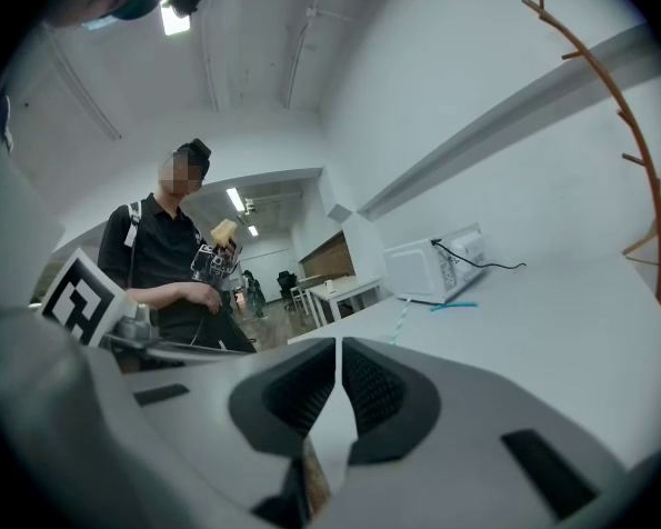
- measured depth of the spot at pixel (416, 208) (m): 1.17
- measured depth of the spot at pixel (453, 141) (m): 0.66
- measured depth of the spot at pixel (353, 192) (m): 1.66
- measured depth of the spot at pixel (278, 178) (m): 1.76
